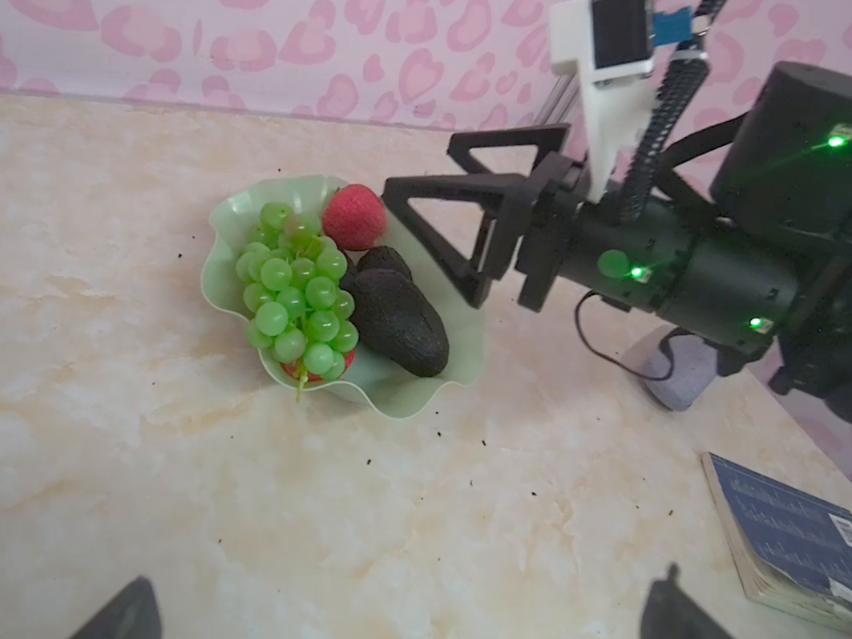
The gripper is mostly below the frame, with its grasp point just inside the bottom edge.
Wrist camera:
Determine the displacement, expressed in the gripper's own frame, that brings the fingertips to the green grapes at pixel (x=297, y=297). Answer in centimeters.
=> left: 6.1, then down: 6.7, then forward: 25.5
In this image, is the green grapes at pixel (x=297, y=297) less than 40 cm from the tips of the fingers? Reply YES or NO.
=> YES
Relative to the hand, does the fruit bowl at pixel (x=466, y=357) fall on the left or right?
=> right
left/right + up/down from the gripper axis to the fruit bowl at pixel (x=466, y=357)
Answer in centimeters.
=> right: 5.7, then down: 13.3
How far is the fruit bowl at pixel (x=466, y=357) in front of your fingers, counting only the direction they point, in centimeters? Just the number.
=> 29.0
